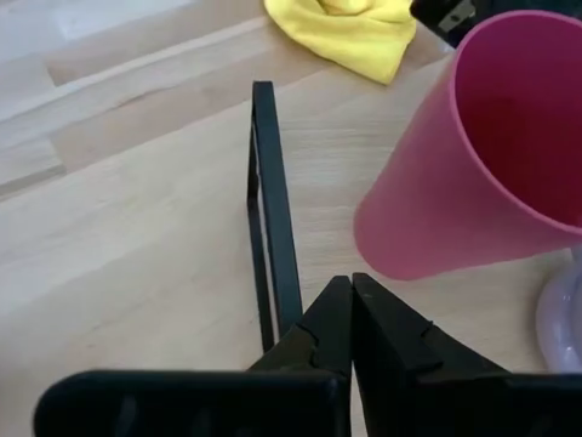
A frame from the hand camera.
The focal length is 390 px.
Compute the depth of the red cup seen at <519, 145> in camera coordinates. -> approx. 6.5 inches
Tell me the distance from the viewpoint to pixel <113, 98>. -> approx. 15.9 inches
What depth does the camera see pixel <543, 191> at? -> approx. 6.4 inches
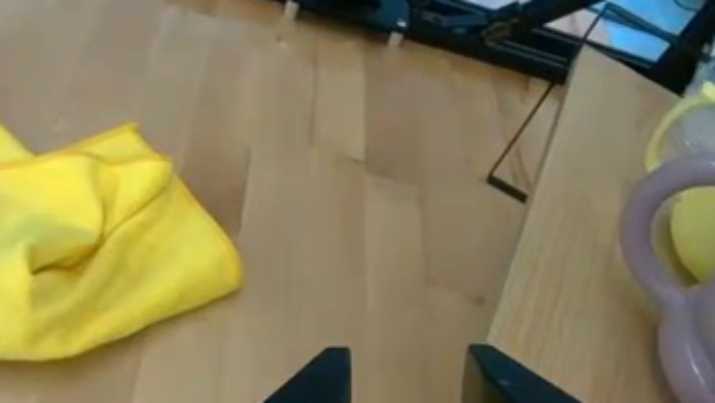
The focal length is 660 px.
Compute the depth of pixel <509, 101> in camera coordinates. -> approx. 27.1 inches
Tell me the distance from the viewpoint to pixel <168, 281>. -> approx. 15.7 inches
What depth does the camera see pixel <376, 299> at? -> approx. 18.4 inches
